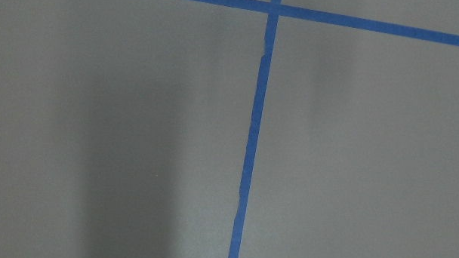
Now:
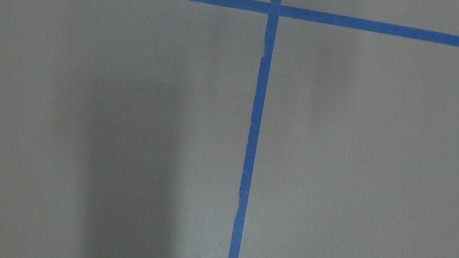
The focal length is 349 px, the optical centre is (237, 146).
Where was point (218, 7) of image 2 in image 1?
[218, 6]
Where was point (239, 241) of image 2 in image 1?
[239, 239]
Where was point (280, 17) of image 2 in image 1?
[280, 17]
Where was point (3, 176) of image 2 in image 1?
[3, 175]
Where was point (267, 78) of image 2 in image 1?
[267, 77]
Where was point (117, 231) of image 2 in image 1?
[117, 230]
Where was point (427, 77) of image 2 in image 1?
[426, 76]
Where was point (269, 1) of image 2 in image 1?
[269, 0]
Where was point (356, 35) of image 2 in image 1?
[356, 35]
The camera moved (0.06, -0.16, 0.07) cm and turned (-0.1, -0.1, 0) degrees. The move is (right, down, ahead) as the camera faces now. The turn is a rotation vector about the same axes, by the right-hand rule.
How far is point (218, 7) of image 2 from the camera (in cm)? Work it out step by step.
Same point in image 1: (218, 6)
Lens distortion: small
Corrected for the turn = (218, 6) rotated by (0.1, 0.1, 0) degrees = (219, 5)
Parallax in y = 5 − 7 = -2 px, too small to triangulate
Depth by eye ≈ 32.8 cm
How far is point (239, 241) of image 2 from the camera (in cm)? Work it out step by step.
Same point in image 1: (239, 239)
Lens distortion: small
Corrected for the turn = (239, 239) rotated by (0.1, 0.1, 0) degrees = (240, 238)
Parallax in y = 238 − 241 = -3 px, too small to triangulate
Depth by eye ≈ 34.9 cm
